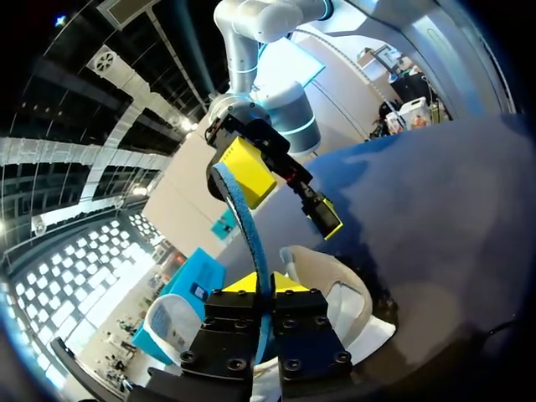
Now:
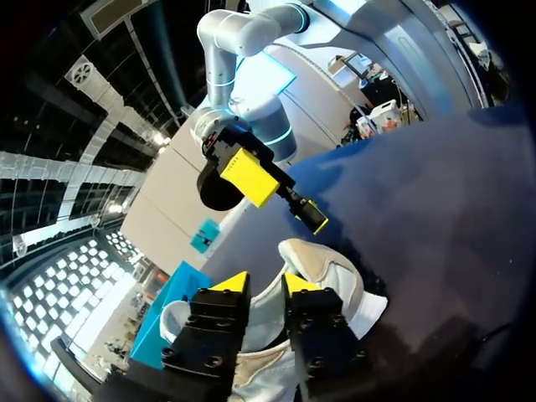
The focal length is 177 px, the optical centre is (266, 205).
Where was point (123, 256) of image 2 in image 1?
[145, 237]
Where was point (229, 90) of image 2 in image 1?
[251, 76]
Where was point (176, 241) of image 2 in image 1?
[197, 226]
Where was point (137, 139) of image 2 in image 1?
[164, 124]
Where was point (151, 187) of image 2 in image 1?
[175, 171]
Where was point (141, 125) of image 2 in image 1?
[168, 110]
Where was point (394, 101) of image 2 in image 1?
[423, 99]
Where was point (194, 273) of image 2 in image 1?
[209, 261]
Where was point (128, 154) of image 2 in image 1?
[154, 139]
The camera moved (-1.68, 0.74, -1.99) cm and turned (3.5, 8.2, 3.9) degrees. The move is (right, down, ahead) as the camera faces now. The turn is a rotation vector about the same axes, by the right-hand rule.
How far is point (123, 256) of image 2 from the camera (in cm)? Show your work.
In image 1: (145, 237)
Lens distortion: too large to triangulate
Estimated depth ≈ 476.9 cm
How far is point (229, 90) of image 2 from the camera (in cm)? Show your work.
In image 1: (251, 76)
Lens distortion: too large to triangulate
Estimated depth ≈ 50.2 cm
